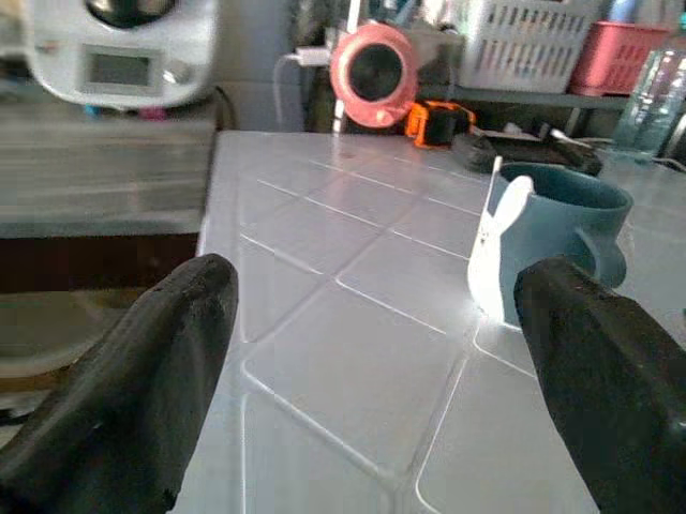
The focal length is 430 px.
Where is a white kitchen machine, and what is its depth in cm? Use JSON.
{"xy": [120, 54], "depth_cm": 69.1}
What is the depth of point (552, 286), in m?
0.086
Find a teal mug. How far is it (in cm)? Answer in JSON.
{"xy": [543, 211], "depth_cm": 23.4}
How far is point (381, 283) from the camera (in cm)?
32.1
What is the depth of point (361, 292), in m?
0.309
